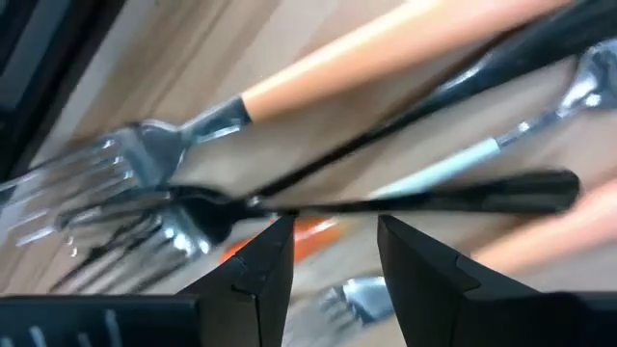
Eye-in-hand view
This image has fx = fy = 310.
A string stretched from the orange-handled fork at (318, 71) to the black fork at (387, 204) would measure 2 in.
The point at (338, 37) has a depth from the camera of 4 in.
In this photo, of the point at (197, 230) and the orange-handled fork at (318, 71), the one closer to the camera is the orange-handled fork at (318, 71).
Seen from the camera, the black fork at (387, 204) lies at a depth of 4 in.
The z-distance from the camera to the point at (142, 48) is 4 in.
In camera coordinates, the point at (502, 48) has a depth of 4 in.
